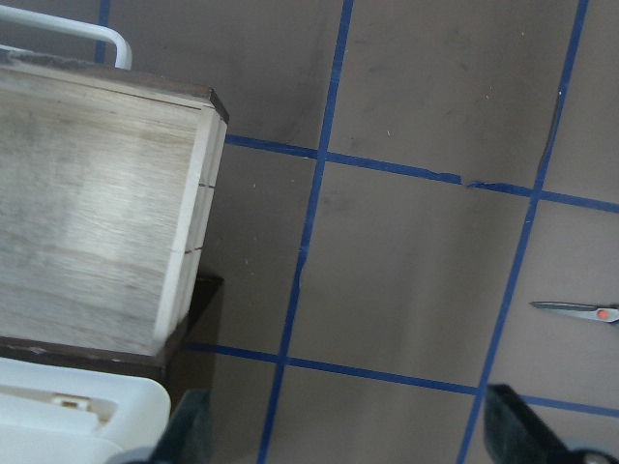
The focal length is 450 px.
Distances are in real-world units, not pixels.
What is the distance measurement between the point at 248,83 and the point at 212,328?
27.4 cm

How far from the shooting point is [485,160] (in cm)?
48.3

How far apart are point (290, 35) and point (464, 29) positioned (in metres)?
0.18

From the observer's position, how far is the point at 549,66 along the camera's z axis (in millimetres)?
466

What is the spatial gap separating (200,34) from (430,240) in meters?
0.33

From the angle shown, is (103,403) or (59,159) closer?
(103,403)

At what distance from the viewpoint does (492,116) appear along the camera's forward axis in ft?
1.56

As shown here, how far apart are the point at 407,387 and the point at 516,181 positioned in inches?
10.46

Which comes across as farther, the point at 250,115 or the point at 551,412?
the point at 551,412

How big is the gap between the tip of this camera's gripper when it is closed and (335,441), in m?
0.43

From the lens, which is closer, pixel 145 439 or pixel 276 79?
pixel 145 439

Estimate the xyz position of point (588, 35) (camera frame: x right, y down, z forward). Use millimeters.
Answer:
(287, -205, 461)

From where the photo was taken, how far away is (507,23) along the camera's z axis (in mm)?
458

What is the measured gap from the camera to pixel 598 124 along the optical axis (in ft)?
1.57

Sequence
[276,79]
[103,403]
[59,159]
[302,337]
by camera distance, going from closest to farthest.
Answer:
[103,403], [59,159], [276,79], [302,337]

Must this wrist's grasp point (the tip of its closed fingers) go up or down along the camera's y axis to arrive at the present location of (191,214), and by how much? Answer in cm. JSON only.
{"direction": "up", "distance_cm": 7.2}

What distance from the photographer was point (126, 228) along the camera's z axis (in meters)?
0.37

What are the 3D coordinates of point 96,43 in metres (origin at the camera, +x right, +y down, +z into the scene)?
(-0.222, -0.196, 0.462)

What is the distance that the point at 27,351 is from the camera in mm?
295

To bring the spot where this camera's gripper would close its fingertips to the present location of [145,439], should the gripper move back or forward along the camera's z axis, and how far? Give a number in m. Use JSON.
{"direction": "forward", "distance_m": 0.114}

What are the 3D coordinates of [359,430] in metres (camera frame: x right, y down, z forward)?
(0.058, 0.237, 0.540)

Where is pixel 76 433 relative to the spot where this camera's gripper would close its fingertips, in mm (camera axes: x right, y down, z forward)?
(-139, 51, 82)

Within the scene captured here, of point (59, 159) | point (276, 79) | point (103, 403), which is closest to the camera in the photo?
point (103, 403)

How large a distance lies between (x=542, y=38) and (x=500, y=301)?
0.933 feet

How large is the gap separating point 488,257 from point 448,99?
0.18 m

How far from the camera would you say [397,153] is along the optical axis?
0.48 m

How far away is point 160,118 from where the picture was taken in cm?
36.2
